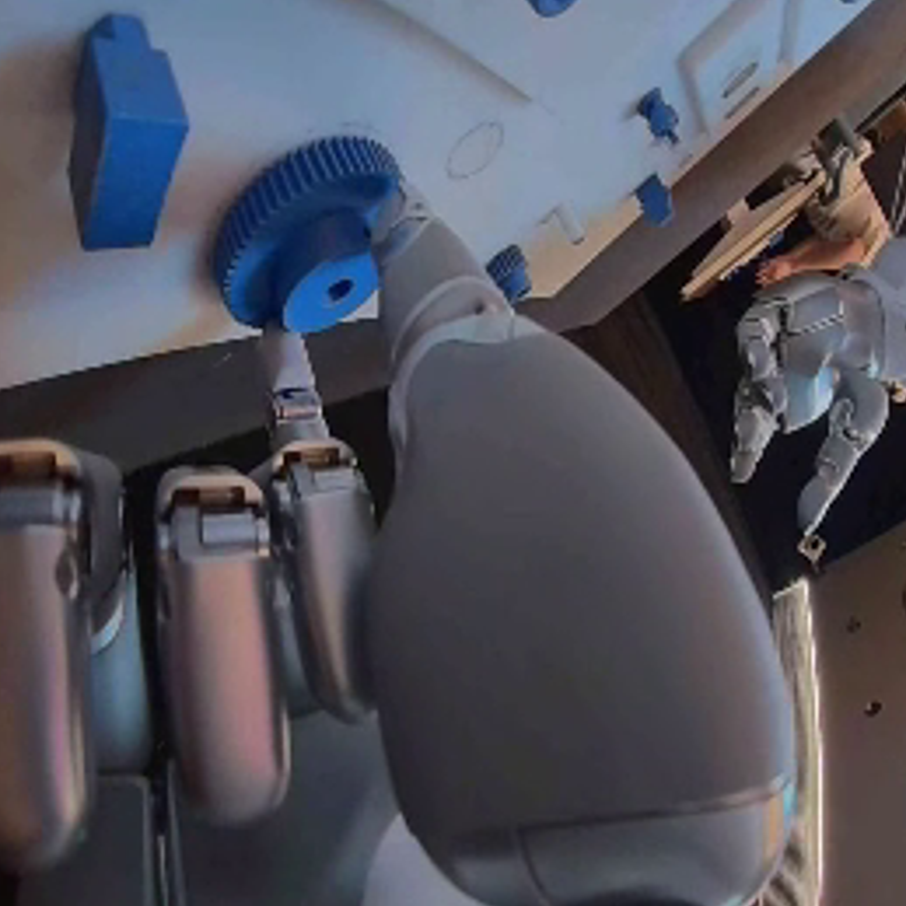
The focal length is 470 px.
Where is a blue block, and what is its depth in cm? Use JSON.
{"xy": [127, 124], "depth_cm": 5.5}
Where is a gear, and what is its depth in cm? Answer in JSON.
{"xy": [306, 229], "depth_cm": 12.0}
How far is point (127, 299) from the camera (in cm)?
11.8
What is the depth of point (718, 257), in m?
1.39
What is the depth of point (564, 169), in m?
0.20
